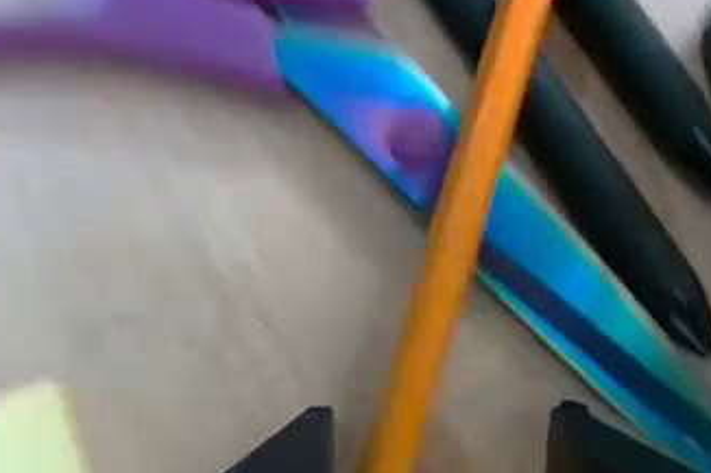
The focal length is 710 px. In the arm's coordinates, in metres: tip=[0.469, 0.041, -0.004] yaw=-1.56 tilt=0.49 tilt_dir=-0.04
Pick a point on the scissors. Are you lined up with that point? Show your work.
Scissors: at (238, 31)
Spot straight below the gripper: (450, 445)
Offset right in the image ≈ -0.037 m
Offset up in the image ≈ 0.069 m
Image right, in the arm's axes = (cos(yaw), sin(yaw)) = (cos(-1.56), sin(-1.56)) = (0.011, -1.000)
Image up, in the arm's axes = (-sin(yaw), cos(yaw)) = (1.000, 0.011)
Move = offset right · image right + offset up · image up = -0.037 · (0.011, -1.000) + 0.069 · (1.000, 0.011) = (0.069, 0.038) m
New position = tip + move = (0.469, 0.041) + (0.069, 0.038) = (0.538, 0.079) m
Length of the move = √(0.069² + 0.038²) = 0.079 m
Lined up (within 0.02 m)? 0.079 ≥ 0.02, so no
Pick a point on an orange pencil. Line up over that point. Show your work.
Orange pencil: at (446, 284)
Spot straight below the gripper: (450, 445)
Offset right in the image ≈ -0.003 m
Offset up in the image ≈ 0.025 m
Image right, in the arm's axes = (cos(yaw), sin(yaw)) = (cos(-1.56), sin(-1.56)) = (0.011, -1.000)
Image up, in the arm's axes = (-sin(yaw), cos(yaw)) = (1.000, 0.011)
Move = offset right · image right + offset up · image up = -0.003 · (0.011, -1.000) + 0.025 · (1.000, 0.011) = (0.025, 0.003) m
New position = tip + move = (0.469, 0.041) + (0.025, 0.003) = (0.494, 0.044) m
Length of the move = √(0.025² + 0.003²) = 0.025 m
Lined up before the move (within 0.02 m)? 0.025 ≥ 0.02, so no
